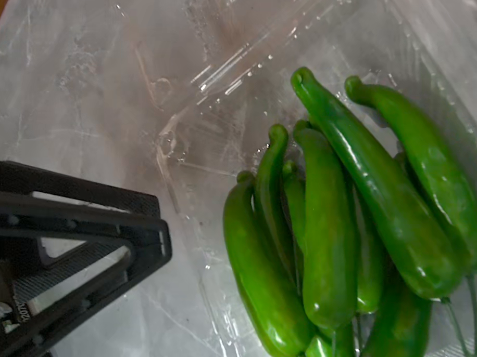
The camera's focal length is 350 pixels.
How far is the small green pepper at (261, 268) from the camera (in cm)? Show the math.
Real size: about 2.0 cm
Edge pixels: (236, 278), (279, 261)
Apparent size = sqrt((279 - 236)^2 + (278 - 261)^2) = 46 px
Distance from the camera = focal length * real size / apparent size = 350 * 2.0 / 46 = 15.2 cm
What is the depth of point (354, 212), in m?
0.151
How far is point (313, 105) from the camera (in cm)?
15.7
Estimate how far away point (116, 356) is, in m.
0.252
